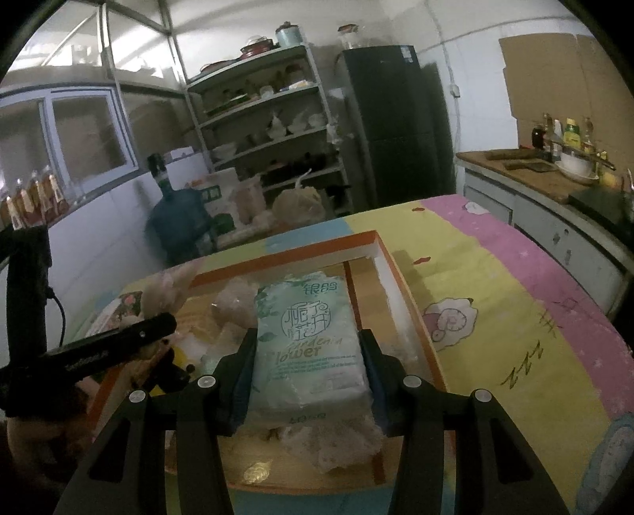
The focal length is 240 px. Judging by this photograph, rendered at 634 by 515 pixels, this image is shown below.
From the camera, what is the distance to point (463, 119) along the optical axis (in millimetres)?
1234

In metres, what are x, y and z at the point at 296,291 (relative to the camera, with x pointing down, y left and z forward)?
(0.011, 0.008, 0.122)

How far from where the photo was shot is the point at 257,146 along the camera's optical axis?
1.645 metres

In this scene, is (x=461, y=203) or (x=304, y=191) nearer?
(x=461, y=203)

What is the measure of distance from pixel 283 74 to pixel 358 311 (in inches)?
86.02

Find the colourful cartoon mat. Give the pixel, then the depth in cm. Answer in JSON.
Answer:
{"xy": [495, 285], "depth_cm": 17.6}

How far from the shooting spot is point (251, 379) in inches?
3.50

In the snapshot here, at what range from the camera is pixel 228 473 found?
0.110m

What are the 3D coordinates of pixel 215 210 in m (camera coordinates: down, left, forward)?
(-0.324, 0.521, 1.220)

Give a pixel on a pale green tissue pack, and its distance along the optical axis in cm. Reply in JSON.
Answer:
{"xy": [307, 340], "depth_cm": 10.1}

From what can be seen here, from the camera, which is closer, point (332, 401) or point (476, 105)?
point (332, 401)

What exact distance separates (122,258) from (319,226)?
78.3cm

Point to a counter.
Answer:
(554, 178)

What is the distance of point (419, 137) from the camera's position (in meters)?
1.472

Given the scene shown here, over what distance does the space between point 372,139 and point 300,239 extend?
1477mm

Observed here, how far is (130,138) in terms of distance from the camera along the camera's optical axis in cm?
86.3

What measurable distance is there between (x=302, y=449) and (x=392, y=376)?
0.234ft

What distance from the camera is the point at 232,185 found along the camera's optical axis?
4.007 feet

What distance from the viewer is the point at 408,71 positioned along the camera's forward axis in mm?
1171

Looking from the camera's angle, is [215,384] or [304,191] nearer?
[215,384]
